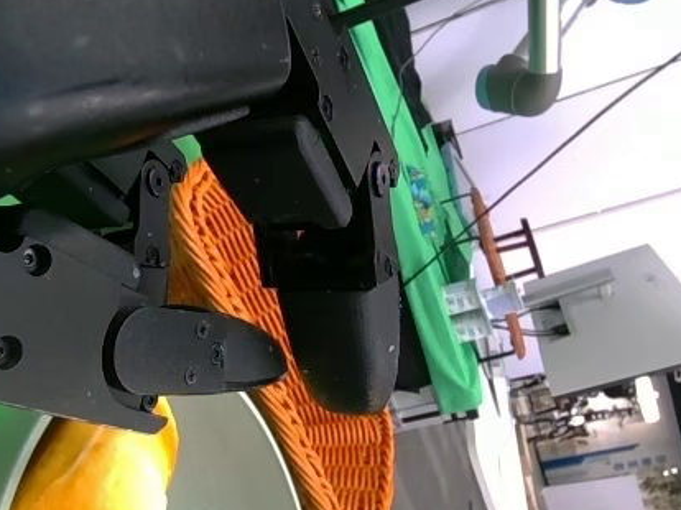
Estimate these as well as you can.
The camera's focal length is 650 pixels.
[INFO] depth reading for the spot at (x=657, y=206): 212 cm
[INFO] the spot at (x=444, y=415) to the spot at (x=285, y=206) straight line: 104 cm
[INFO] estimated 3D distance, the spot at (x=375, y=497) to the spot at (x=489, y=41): 162 cm
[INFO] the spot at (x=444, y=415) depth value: 112 cm
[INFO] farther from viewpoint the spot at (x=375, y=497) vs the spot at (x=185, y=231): the spot at (x=375, y=497)
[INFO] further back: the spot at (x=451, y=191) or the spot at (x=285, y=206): the spot at (x=451, y=191)
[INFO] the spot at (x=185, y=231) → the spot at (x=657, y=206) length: 211 cm
